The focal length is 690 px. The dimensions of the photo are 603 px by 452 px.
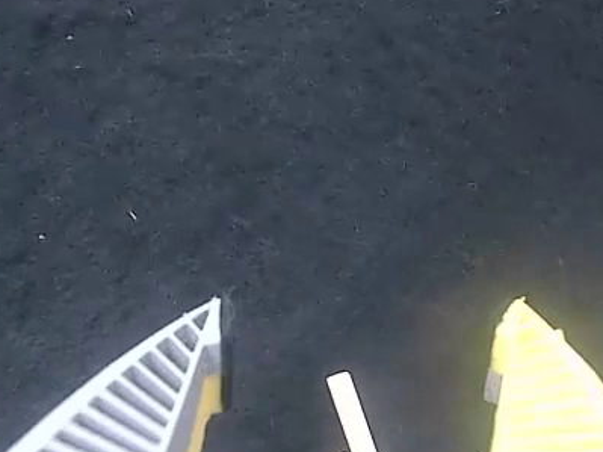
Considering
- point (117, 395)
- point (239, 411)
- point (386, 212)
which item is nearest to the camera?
point (117, 395)

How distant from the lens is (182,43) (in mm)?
191

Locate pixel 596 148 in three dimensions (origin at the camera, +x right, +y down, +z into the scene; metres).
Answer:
(0.088, -0.023, 0.205)

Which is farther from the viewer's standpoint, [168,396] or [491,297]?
[491,297]

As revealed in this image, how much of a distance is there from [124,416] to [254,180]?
93 millimetres

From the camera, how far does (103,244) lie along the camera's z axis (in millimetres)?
169

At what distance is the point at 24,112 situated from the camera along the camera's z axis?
0.578 feet

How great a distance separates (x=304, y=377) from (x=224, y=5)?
0.351ft

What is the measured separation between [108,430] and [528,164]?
0.146m

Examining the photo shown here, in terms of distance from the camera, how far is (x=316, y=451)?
0.163 meters

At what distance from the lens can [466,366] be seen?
17.6 centimetres

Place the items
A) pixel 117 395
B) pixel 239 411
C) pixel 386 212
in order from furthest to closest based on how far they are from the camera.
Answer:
pixel 386 212 > pixel 239 411 > pixel 117 395

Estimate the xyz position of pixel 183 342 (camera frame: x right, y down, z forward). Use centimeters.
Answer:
(-2.1, 2.0, 12.1)

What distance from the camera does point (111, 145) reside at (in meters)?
0.178

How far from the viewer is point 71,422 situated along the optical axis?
3.80 inches

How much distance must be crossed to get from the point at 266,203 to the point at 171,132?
0.032 metres

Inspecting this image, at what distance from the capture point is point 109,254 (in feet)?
0.552

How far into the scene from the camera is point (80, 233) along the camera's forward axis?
0.554ft

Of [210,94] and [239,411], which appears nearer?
[239,411]

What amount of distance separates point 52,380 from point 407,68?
0.128 m

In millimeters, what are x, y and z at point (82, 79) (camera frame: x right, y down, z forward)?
(-58, -39, 182)

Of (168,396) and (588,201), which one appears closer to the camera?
(168,396)

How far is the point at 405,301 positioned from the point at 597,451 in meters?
0.084
